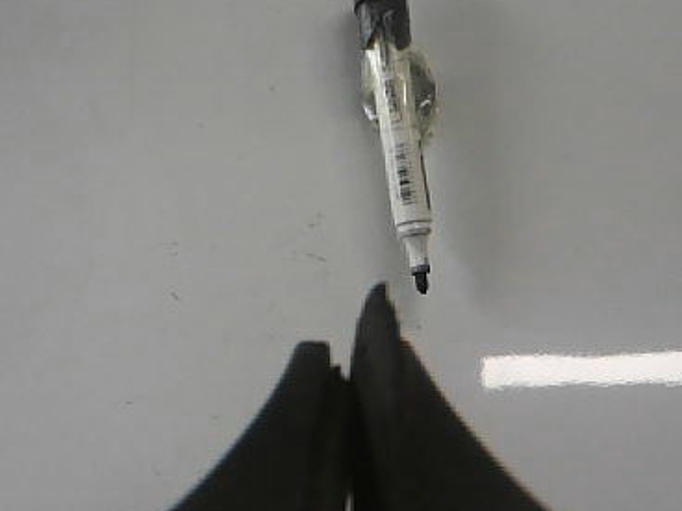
The surface at x=108, y=367 lies at a distance from the marker at x=397, y=128 of about 14.5 centimetres.
From the viewpoint of this photo, the marker at x=397, y=128 is 34.3 centimetres away.
The surface at x=401, y=291 lies at roughly 35.2 centimetres from the camera.
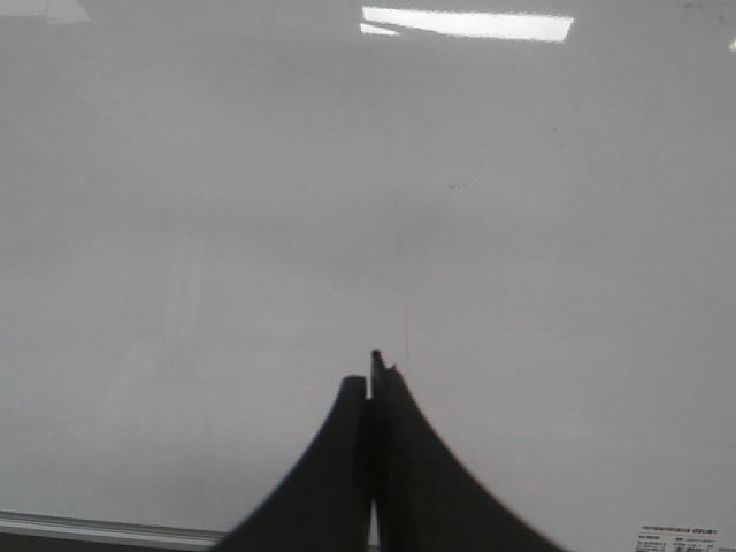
The frame strip at x=105, y=530 lies at a distance from the surface at x=229, y=412 of about 13.5 centimetres.
From the viewpoint of this photo, the frame strip at x=105, y=530 is 37.8 centimetres away.
The surface at x=229, y=412 lies at roughly 33.7 centimetres from the camera.
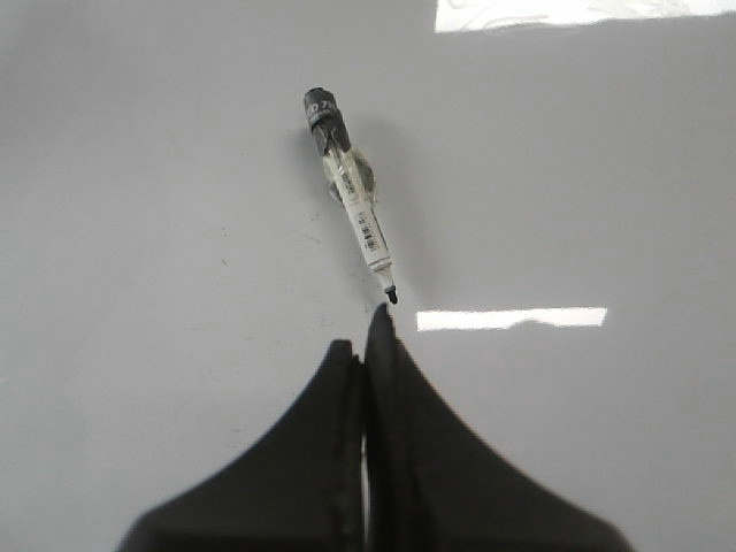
The surface at x=246, y=304 lies at a distance from the marker at x=351, y=207 of about 8.7 centimetres.
From the viewpoint of this photo, the marker at x=351, y=207 is 33.0 centimetres away.
The surface at x=303, y=357 lies at roughly 33.6 centimetres from the camera.
